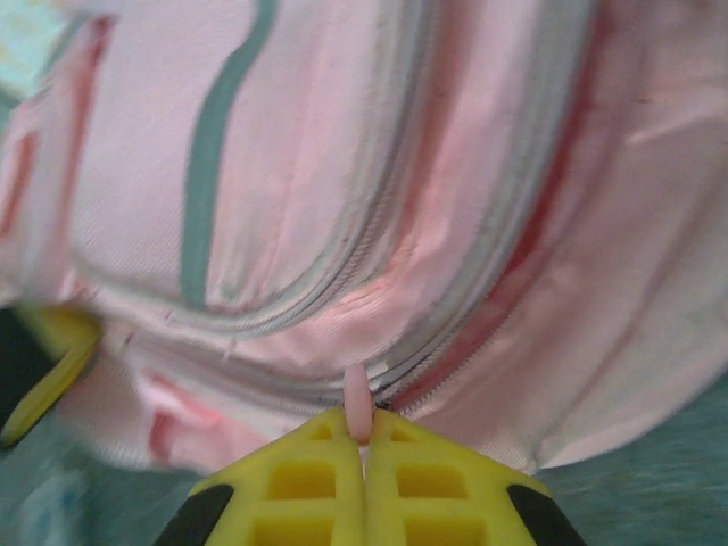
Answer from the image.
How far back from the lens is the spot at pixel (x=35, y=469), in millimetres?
329 millimetres

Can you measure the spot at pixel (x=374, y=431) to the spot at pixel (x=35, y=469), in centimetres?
37.2 centimetres

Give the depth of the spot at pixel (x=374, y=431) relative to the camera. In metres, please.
0.081 metres

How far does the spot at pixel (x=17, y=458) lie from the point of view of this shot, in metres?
0.345 metres

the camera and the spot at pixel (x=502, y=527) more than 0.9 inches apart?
yes

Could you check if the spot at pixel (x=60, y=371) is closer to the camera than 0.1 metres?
no

